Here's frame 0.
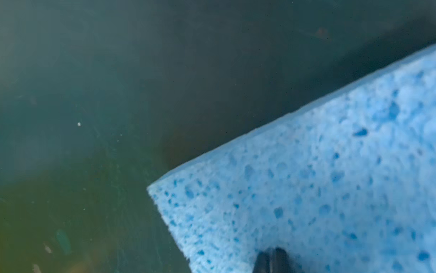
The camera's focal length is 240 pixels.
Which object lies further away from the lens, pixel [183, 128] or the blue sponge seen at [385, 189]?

pixel [183, 128]

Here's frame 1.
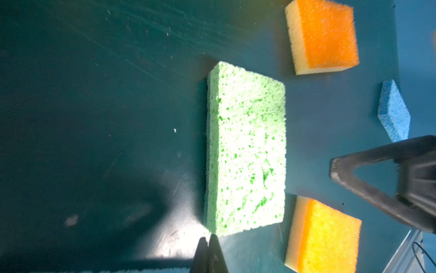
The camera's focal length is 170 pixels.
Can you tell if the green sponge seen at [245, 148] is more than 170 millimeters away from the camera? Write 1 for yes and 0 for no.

0

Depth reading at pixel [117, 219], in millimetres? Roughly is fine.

96

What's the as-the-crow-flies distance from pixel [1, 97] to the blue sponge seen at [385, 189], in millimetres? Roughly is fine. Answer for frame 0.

221

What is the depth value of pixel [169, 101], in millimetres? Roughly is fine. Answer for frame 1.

118

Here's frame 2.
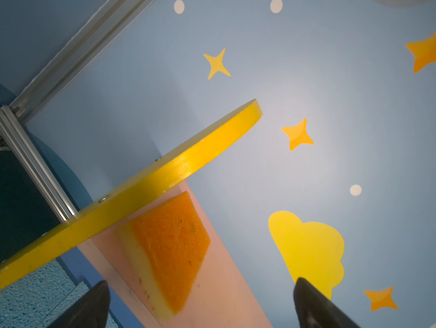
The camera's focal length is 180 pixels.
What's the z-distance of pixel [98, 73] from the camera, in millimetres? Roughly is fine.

396

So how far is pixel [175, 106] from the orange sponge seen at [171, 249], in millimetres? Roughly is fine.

317

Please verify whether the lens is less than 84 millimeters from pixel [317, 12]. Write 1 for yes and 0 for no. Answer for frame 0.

1

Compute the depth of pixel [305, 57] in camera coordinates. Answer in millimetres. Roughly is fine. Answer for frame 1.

185

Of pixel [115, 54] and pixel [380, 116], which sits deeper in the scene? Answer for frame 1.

pixel [380, 116]

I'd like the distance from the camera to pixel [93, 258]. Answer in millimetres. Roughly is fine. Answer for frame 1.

88

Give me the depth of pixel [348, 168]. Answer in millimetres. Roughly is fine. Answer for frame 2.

384

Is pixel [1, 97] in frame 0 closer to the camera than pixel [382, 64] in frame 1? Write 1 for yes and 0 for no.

1

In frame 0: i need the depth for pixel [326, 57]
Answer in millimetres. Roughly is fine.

68

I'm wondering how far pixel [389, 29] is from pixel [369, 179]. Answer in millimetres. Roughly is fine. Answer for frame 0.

39

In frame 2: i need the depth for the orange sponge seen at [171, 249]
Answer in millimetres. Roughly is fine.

137

